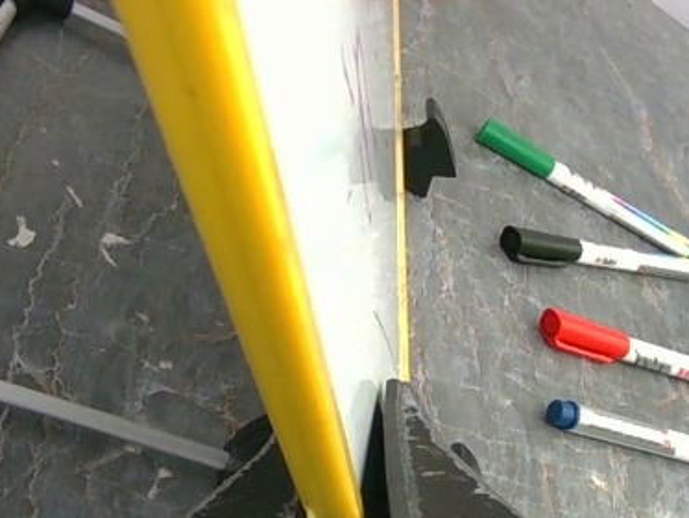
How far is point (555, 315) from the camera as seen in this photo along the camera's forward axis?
309 mm

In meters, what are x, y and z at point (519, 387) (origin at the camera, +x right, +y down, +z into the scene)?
(0.064, 0.047, 0.287)

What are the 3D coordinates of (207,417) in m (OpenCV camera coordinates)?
(-0.036, 0.042, 0.212)

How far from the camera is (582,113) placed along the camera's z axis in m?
0.472

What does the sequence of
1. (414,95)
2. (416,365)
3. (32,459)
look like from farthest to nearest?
(414,95) > (416,365) > (32,459)

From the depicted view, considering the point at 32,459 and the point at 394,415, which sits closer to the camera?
the point at 394,415

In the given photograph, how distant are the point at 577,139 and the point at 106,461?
336 millimetres

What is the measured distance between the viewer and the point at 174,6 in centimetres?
4.8

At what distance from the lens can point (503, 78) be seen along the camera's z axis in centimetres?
44.4

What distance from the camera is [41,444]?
185mm

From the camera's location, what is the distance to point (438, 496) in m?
0.090

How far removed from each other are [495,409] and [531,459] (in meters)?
0.020

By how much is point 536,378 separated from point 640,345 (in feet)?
0.206

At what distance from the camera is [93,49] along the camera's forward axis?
27.9cm

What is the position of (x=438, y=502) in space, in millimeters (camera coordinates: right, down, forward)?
(11, 27, 88)

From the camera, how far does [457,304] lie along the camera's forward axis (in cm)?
29.8

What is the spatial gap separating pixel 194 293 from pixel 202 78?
189 mm

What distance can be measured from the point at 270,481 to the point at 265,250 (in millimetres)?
44

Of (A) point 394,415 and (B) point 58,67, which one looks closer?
(A) point 394,415

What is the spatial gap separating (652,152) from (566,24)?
0.392ft

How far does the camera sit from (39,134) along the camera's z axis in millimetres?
243

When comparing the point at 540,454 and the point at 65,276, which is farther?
the point at 540,454

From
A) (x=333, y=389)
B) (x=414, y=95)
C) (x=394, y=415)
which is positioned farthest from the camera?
(x=414, y=95)
